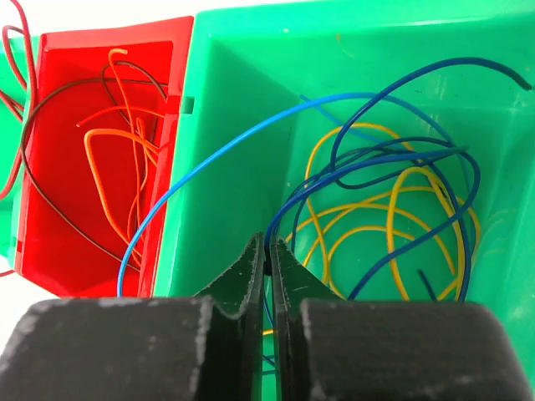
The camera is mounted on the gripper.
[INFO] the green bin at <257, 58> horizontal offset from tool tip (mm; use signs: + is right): -4
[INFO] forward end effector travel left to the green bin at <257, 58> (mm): 41
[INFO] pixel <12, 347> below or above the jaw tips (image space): below
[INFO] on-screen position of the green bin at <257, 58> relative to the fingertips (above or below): above
